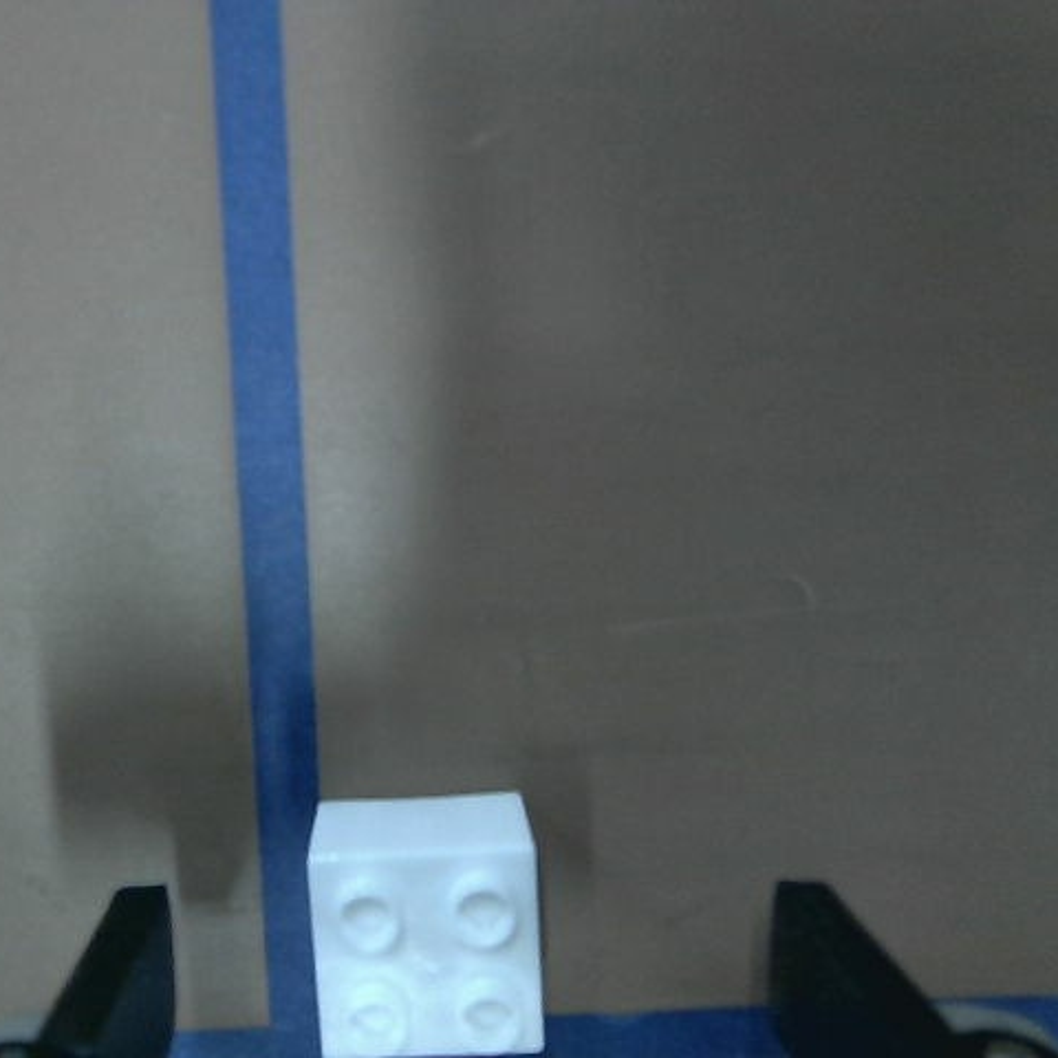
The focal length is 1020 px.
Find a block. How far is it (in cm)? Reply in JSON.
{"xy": [424, 891], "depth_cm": 14.9}
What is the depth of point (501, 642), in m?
0.162
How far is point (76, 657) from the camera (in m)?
0.164
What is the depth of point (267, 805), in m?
0.167
